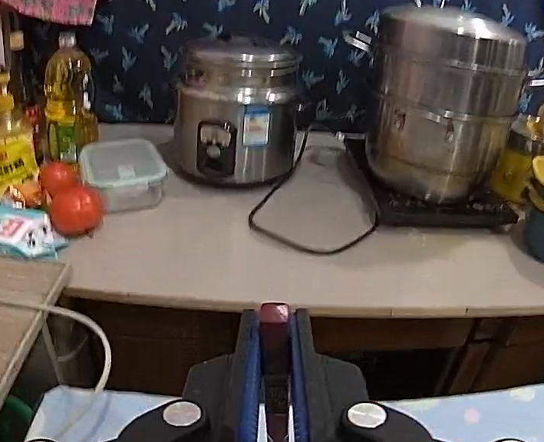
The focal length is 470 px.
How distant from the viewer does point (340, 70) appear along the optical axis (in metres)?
1.06

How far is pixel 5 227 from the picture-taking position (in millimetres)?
635

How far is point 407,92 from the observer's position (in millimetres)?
729

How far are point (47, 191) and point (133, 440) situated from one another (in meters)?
0.74

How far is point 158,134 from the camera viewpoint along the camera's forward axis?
1093 mm

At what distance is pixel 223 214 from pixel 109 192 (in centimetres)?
19.7

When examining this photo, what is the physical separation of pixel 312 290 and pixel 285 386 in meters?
0.54

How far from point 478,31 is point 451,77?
0.09 metres

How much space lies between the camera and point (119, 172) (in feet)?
2.54

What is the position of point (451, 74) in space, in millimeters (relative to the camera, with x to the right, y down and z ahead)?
(283, -228, 682)

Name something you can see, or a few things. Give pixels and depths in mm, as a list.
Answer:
- rice cooker (239, 120): 802 mm
- counter (350, 255): 725 mm
- steel steamer pot (443, 109): 710 mm

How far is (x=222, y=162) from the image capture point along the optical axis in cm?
83.3

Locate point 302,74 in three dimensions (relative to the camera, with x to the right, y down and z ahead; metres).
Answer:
(0.072, -0.341, 1.067)

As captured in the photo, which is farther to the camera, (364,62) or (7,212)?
(364,62)

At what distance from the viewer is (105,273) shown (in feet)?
2.10

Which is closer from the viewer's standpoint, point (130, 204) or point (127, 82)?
point (130, 204)

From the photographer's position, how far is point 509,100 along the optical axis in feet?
2.36

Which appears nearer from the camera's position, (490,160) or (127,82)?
(490,160)
